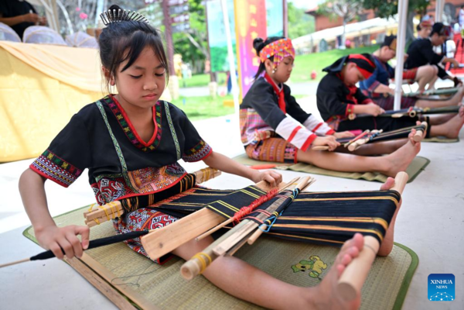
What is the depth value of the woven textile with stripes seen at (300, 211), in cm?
94.7 cm

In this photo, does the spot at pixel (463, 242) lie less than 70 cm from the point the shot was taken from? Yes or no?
No

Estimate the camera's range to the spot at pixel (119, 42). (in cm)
99.1 cm

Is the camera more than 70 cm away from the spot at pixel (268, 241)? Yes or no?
Yes

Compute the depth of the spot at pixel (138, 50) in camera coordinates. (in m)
0.970 m

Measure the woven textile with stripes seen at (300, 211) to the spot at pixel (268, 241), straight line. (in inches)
8.6 in

